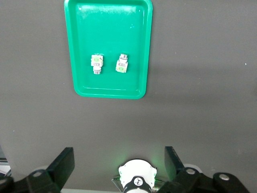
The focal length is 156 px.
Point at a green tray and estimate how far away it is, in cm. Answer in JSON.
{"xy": [108, 24], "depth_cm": 50.3}
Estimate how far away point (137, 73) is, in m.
0.57
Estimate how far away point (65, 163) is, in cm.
13.2
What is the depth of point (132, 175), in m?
0.69
